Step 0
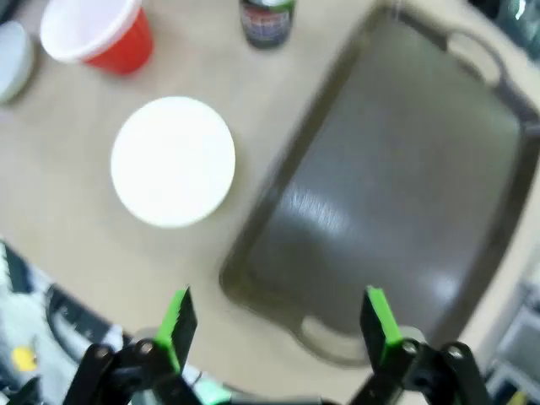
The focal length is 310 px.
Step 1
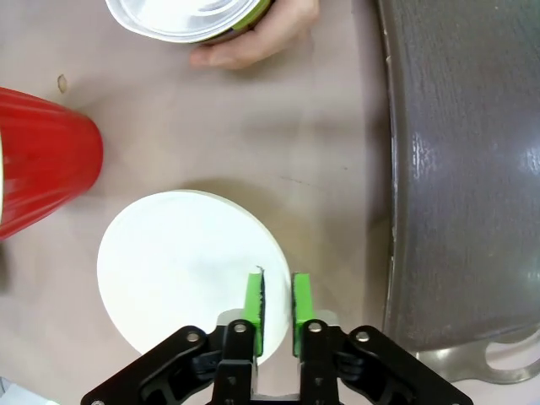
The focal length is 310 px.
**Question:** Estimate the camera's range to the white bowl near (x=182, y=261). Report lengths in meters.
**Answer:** 0.181

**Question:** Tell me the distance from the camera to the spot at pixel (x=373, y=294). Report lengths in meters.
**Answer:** 0.196

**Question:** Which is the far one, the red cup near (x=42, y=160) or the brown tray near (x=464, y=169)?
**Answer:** brown tray

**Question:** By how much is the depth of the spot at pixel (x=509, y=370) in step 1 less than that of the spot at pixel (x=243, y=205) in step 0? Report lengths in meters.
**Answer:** 0.133

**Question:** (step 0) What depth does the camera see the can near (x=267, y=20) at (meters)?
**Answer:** 0.226

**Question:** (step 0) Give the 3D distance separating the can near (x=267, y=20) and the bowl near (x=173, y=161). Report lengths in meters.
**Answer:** 0.148

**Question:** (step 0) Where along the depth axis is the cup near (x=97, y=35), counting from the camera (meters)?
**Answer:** 0.190

